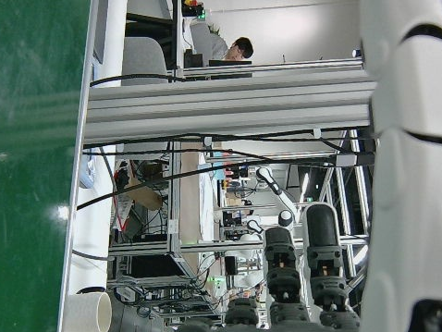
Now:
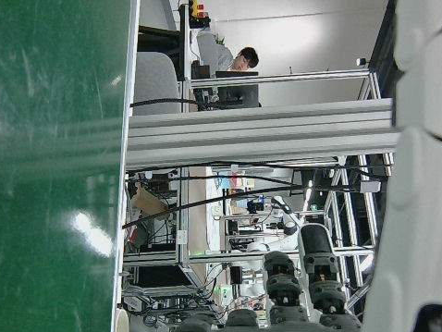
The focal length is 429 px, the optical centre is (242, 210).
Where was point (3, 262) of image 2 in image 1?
out of view
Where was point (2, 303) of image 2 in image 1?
out of view
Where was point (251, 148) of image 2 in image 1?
[225, 120]
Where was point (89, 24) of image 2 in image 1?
out of view
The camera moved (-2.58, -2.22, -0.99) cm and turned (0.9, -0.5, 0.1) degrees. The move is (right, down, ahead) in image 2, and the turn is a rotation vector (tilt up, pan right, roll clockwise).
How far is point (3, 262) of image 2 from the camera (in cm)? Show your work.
Same point in image 1: out of view, so can't triangulate
Estimated depth ≈ 18.2 cm
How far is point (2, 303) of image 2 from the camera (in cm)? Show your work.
Same point in image 1: out of view, so can't triangulate
Estimated depth ≈ 17.9 cm
